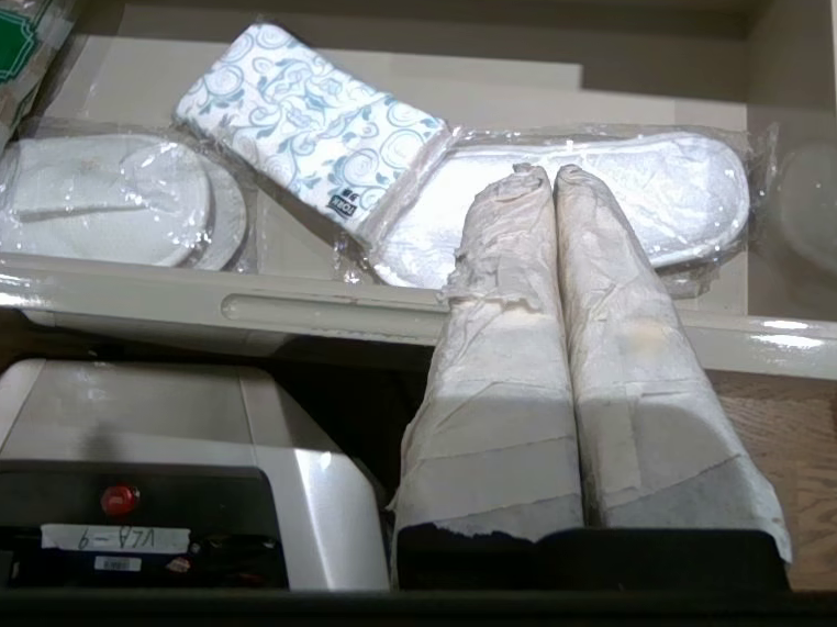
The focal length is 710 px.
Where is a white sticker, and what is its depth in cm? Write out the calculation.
Pixel: (68, 537)
Edge pixels: (41, 536), (187, 541)
Size in the image = √((187 − 41)² + (541 − 536)²) = 146 px
True size ≈ 12.6 cm
Depth = focal length × true size / size in the image = 710 × 12.6 / 146 = 61.3 cm
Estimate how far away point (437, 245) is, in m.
0.48
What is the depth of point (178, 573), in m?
0.60
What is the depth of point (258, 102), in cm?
50.5
